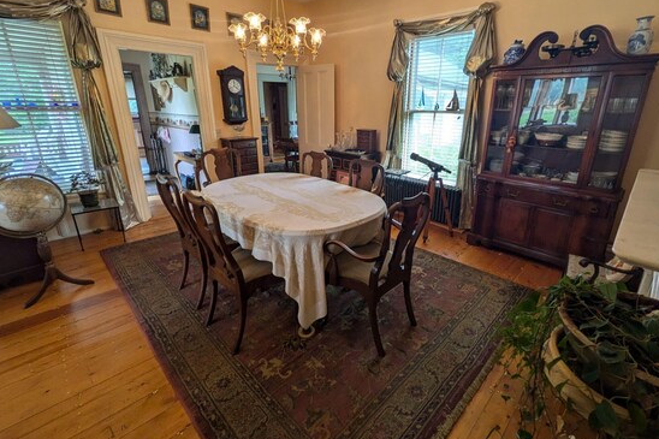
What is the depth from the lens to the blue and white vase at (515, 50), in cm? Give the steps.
Opposite edges: (523, 40), (504, 64)
Real size across the line of sight ~ 27.5 cm
Size in pixels = sqrt((523 - 504)**2 + (64 - 40)**2) = 31 px
Focal length ~ 300 px
Distance = focal length * real size / size in pixels = 300 * 27.5 / 31 = 266.1 cm
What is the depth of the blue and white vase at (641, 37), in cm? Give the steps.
Opposite edges: (645, 15), (636, 54)
Real size across the line of sight ~ 29.0 cm
Size in pixels = sqrt((645 - 636)**2 + (54 - 15)**2) = 40 px
Distance = focal length * real size / size in pixels = 300 * 29.0 / 40 = 217.5 cm
